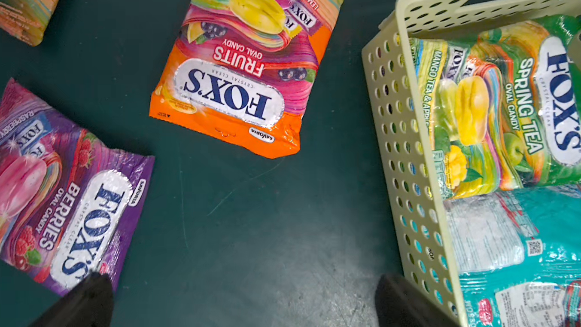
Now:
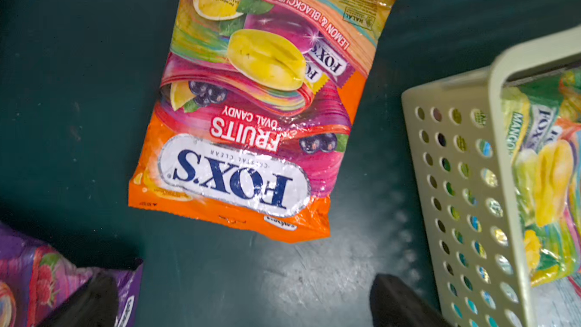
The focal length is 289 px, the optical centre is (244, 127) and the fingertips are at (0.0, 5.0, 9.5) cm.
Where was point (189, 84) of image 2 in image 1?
[201, 24]
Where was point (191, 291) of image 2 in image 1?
[189, 190]
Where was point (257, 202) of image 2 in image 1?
[244, 112]
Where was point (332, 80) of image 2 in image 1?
[304, 30]
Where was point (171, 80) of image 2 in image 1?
[189, 22]
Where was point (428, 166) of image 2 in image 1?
[378, 100]
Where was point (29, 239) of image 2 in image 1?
[77, 124]
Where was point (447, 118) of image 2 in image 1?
[383, 51]
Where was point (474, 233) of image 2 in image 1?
[404, 135]
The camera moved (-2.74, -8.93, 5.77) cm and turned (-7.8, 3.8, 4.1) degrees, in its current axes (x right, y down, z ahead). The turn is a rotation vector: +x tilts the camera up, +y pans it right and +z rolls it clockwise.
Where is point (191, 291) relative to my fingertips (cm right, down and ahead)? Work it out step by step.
Same point in image 1: (189, 190)
Lens distortion: small
Without the rotation = (189, 190) rotated by (7.8, -3.8, -4.1) degrees = (173, 155)
Shift in y = 155 - 291 = -136 px
Pixels from centre = 155 - 127 = 28 px
Depth = (focal length · move down - pixels from centre · move ahead) / shift = (289 · (-8.93) - 28 · 5.77) / (-136) = (-2580.77 - 161.56) / (-136) = -2742.33 / (-136) = 20.2 cm
Right of the camera ≈ -3.7 cm
Down from the camera ≈ 10.8 cm
Offset = (right, down, depth) - fingertips = (-3.7, 10.8, 20.2) - (0.0, 5.0, 9.5) = (-3.7, 5.8, 10.7) cm
Is that point where the fingertips would close? no
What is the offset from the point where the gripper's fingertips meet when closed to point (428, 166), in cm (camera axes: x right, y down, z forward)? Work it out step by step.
Same point in image 1: (378, 100)
Lens distortion: small
Without the rotation = (378, 100) rotated by (7.8, -3.8, -4.1) degrees = (355, 52)
Shift in y = 52 - 166 = -114 px
Pixels from centre = 52 - 127 = -75 px
Depth = (focal length · move down - pixels from centre · move ahead) / shift = (289 · (-8.93) - (-75) · 5.77) / (-114) = (-2580.77 - (-432.75)) / (-114) = -2148.02 / (-114) = 18.8 cm
Right of the camera ≈ 11.9 cm
Down from the camera ≈ 2.4 cm
Offset = (right, down, depth) - fingertips = (11.9, 2.4, 18.8) - (0.0, 5.0, 9.5) = (11.9, -2.6, 9.3) cm
Is that point where the fingertips would close? no
